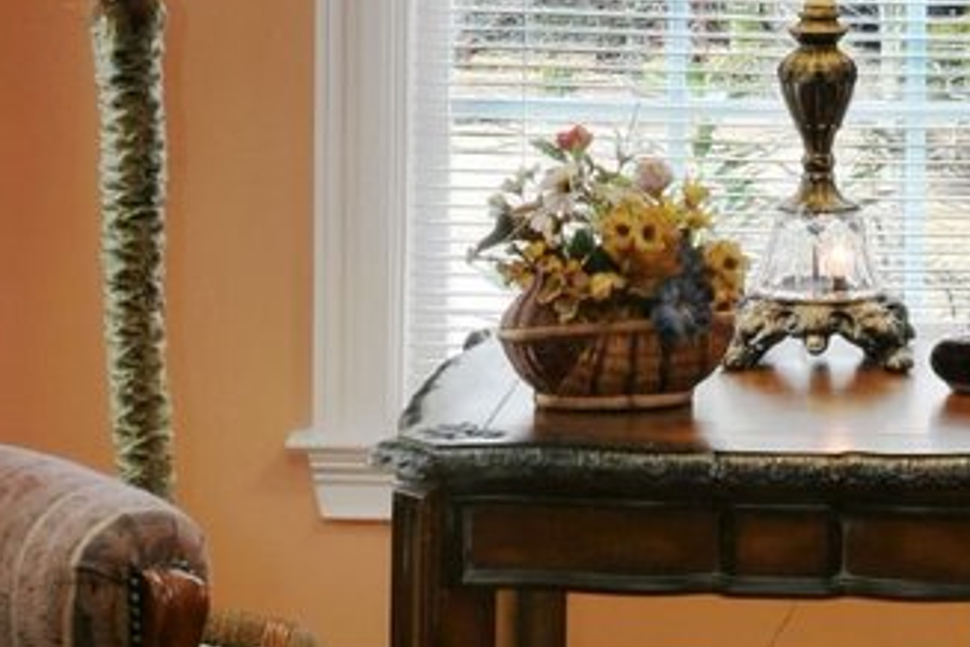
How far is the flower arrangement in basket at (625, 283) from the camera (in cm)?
222.5
